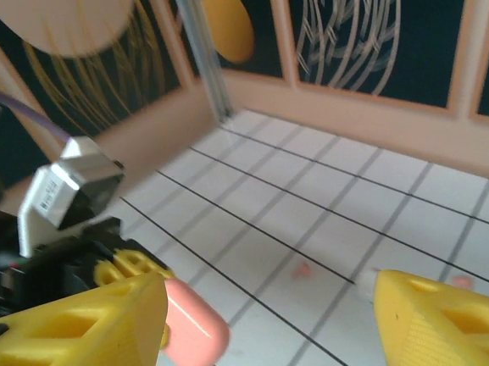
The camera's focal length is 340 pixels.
- sideways and up-down gripper shift to the salmon-pink case @ 199,334: Left by 40 mm, down by 107 mm.
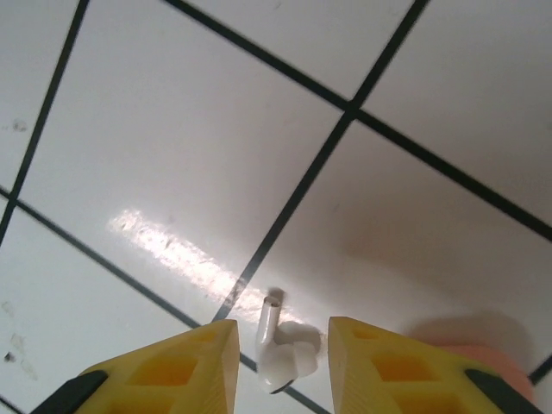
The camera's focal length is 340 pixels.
- sideways and up-down gripper shift to the white earbud @ 285,362: Right by 1 mm, down by 37 mm.
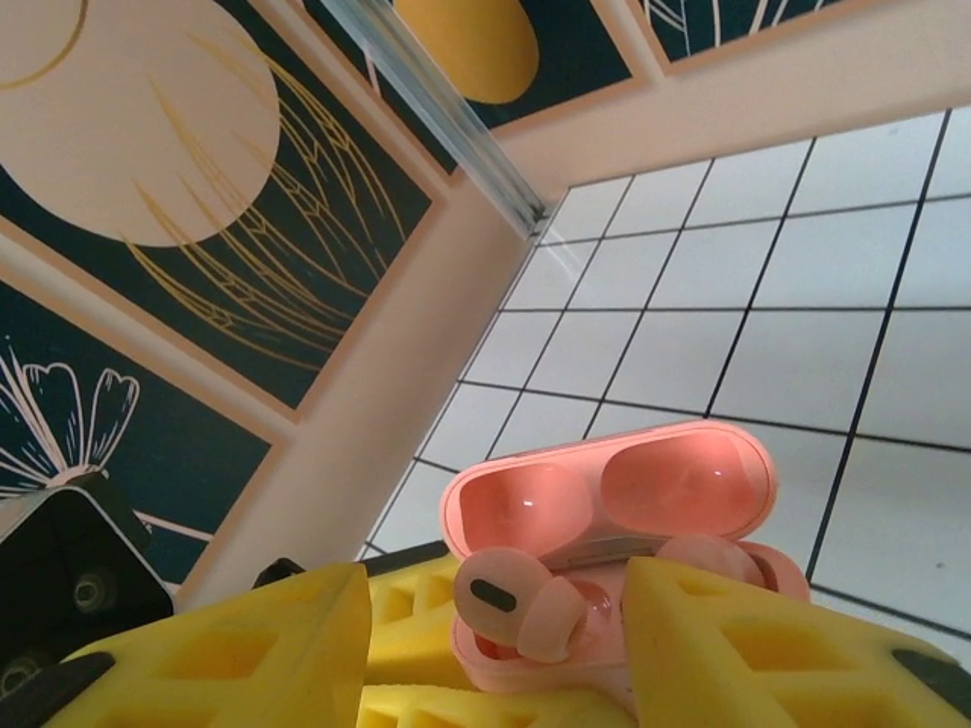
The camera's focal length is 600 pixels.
- sideways and up-down gripper shift to the earbud @ 524,607: Right by 4 mm, down by 6 mm.
